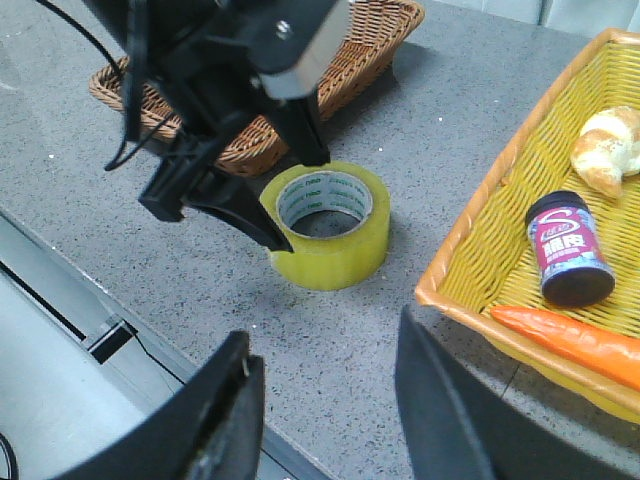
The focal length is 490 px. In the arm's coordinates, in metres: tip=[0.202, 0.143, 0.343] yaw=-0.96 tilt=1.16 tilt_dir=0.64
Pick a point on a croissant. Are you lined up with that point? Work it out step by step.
Croissant: at (605, 155)
Spot straight below the gripper: below the image
Error right in the image ≈ 0.231 m
Error up in the image ≈ 0.286 m
Image right, in the arm's axes = (cos(yaw), sin(yaw)) = (cos(-0.96), sin(-0.96)) = (0.574, -0.819)
Image up, in the arm's axes = (-sin(yaw), cos(yaw)) = (0.819, 0.574)
Move = error right × image right + error up × image up = 0.231 × (0.574, -0.819) + 0.286 × (0.819, 0.574) = (0.367, -0.025) m
Goal = tip + move = (0.202, 0.143) + (0.367, -0.025) = (0.569, 0.118) m
Length of the move = √(0.367² + (-0.025)²) = 0.368 m
Lined up (within 0.02 m)? 0.368 ≥ 0.02, so no
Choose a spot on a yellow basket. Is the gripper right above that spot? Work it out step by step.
Yellow basket: at (483, 267)
Spot straight below the gripper: below the image
Error right in the image ≈ 0.108 m
Error up in the image ≈ 0.183 m
Image right, in the arm's axes = (cos(yaw), sin(yaw)) = (cos(-0.96), sin(-0.96)) = (0.574, -0.819)
Image up, in the arm's axes = (-sin(yaw), cos(yaw)) = (0.819, 0.574)
Move = error right × image right + error up × image up = 0.108 × (0.574, -0.819) + 0.183 × (0.819, 0.574) = (0.212, 0.017) m
Goal = tip + move = (0.202, 0.143) + (0.212, 0.017) = (0.414, 0.160) m
Length of the move = √(0.212² + 0.017²) = 0.213 m
Lined up (within 0.02 m)? 0.213 ≥ 0.02, so no
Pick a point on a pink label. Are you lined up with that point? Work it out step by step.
Pink label: at (561, 232)
Spot straight below the gripper: below the image
Error right in the image ≈ 0.163 m
Error up in the image ≈ 0.197 m
Image right, in the arm's axes = (cos(yaw), sin(yaw)) = (cos(-0.96), sin(-0.96)) = (0.574, -0.819)
Image up, in the arm's axes = (-sin(yaw), cos(yaw)) = (0.819, 0.574)
Move = error right × image right + error up × image up = 0.163 × (0.574, -0.819) + 0.197 × (0.819, 0.574) = (0.255, -0.020) m
Goal = tip + move = (0.202, 0.143) + (0.255, -0.020) = (0.457, 0.123) m
Length of the move = √(0.255² + (-0.020)²) = 0.256 m
Lined up (within 0.02 m)? 0.256 ≥ 0.02, so no
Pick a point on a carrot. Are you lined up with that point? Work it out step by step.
Carrot: at (607, 352)
Spot straight below the gripper: below the image
Error right in the image ≈ 0.166 m
Error up in the image ≈ 0.108 m
Image right, in the arm's axes = (cos(yaw), sin(yaw)) = (cos(-0.96), sin(-0.96)) = (0.574, -0.819)
Image up, in the arm's axes = (-sin(yaw), cos(yaw)) = (0.819, 0.574)
Move = error right × image right + error up × image up = 0.166 × (0.574, -0.819) + 0.108 × (0.819, 0.574) = (0.184, -0.074) m
Goal = tip + move = (0.202, 0.143) + (0.184, -0.074) = (0.386, 0.069) m
Length of the move = √(0.184² + (-0.074)²) = 0.198 m
Lined up (within 0.02 m)? 0.198 ≥ 0.02, so no
